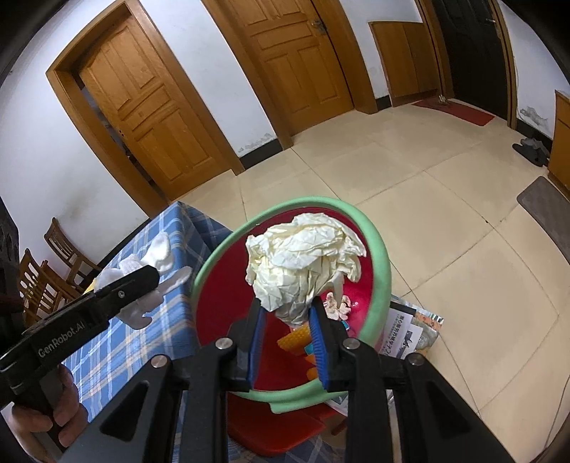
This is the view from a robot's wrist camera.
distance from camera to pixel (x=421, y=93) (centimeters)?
approx. 147.2 cm

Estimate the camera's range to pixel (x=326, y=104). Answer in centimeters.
approx. 169.6 cm

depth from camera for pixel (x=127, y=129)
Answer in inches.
approx. 54.2 in

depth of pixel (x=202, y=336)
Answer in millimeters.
approx. 235 mm

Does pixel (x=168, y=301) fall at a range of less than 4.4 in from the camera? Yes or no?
no

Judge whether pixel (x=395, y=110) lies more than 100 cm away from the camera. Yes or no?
yes

